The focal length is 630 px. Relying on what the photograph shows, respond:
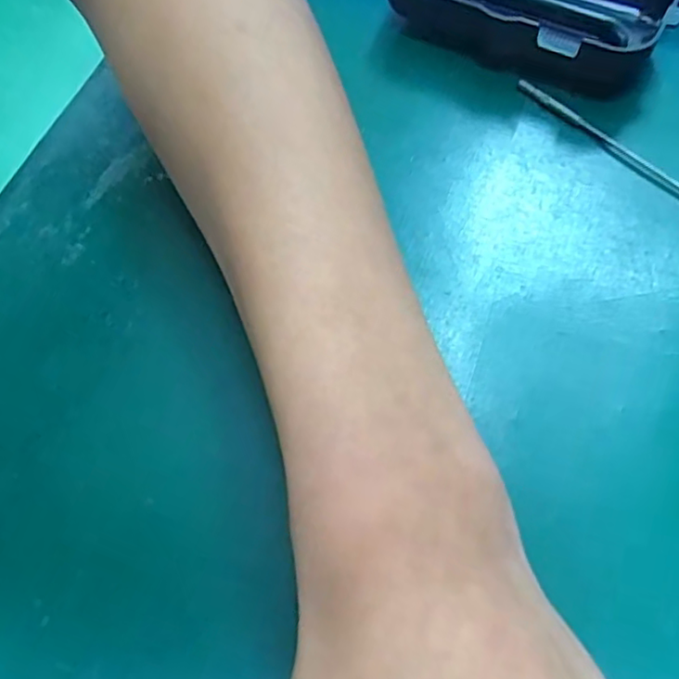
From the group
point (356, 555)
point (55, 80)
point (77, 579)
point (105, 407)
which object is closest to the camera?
point (356, 555)

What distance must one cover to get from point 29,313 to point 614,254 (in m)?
0.20

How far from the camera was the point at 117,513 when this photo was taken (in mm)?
184

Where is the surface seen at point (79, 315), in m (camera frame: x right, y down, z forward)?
(-0.087, -0.008, 0.212)

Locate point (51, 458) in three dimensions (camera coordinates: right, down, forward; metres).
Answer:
(-0.086, 0.036, 0.192)

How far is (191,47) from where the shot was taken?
0.18 metres

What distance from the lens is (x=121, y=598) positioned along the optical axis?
17.4 cm

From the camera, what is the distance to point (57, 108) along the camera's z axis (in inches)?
63.77

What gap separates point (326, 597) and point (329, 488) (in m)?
0.02

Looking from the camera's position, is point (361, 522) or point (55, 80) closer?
point (361, 522)

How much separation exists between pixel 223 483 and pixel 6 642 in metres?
0.07

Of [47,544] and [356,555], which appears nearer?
[356,555]

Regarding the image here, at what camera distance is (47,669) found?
16.6 cm

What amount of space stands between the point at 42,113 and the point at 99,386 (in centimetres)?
169.0

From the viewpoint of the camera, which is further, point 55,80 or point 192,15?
point 55,80

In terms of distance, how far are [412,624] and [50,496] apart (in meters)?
0.12

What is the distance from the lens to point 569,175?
0.22 m

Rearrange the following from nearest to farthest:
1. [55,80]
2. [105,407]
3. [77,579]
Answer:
[77,579] → [105,407] → [55,80]

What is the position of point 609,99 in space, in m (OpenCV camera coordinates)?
(0.105, -0.093, 0.238)

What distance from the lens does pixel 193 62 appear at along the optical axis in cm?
18.2

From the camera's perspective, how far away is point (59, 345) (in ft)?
0.68

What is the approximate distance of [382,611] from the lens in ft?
0.41

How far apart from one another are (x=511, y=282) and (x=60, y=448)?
0.492ft
